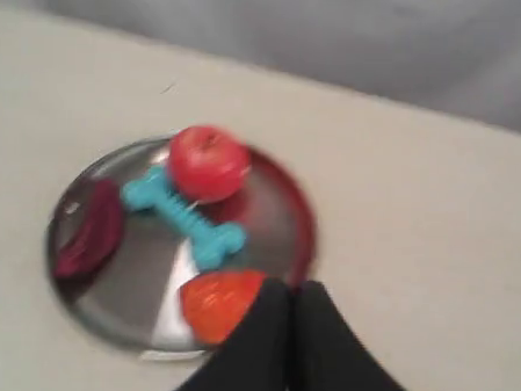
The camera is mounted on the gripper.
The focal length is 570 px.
Query: Is the plate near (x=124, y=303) to the gripper's left or to its right?
A) left B) right
Result: A
Query: Along the gripper's pointing direction, how far is the fingertip plane from the plate?
A) 667 mm B) 353 mm C) 187 mm
Result: B
